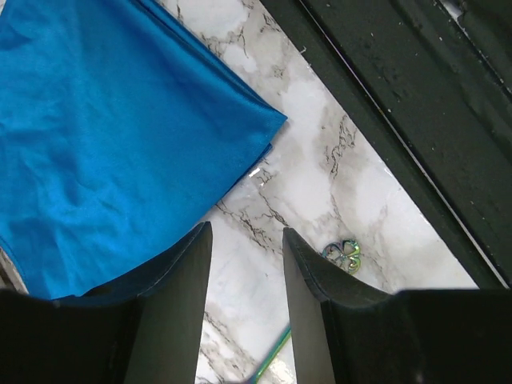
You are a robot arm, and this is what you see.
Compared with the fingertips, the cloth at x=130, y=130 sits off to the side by 9.2 cm left.
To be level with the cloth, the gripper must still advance 11.2 cm.
